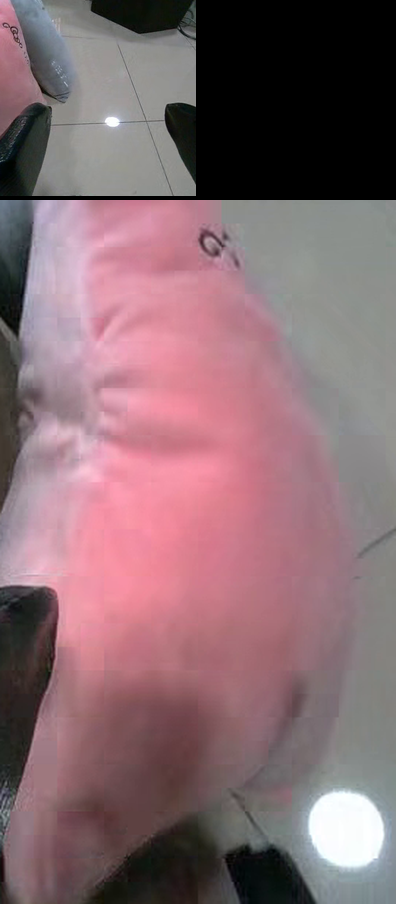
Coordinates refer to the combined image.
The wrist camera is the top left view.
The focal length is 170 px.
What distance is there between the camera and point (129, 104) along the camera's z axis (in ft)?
2.255

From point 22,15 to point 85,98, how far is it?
345 mm

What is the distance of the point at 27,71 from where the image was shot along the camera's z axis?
1.294 feet

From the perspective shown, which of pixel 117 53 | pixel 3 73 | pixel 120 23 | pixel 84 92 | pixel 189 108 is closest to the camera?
pixel 189 108

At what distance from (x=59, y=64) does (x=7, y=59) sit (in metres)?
0.219

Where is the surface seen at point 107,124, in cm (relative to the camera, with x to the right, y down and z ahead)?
(3.3, 9.4, 61.1)

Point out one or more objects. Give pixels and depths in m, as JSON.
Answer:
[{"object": "grey pillow", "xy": [44, 52], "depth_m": 0.489}]

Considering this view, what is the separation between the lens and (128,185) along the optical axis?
1.647 feet

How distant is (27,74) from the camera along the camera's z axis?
39.4 centimetres

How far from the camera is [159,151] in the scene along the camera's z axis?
588mm

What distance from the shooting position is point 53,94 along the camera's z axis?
0.615m

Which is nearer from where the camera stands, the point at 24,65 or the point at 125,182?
the point at 24,65

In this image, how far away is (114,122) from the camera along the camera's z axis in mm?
623

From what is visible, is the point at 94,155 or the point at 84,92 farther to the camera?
the point at 84,92

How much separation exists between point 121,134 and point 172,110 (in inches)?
20.40

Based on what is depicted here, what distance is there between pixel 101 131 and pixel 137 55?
0.476 m

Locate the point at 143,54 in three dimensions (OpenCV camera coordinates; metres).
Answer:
(0.238, -0.227, 0.890)

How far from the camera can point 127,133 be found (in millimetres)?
606
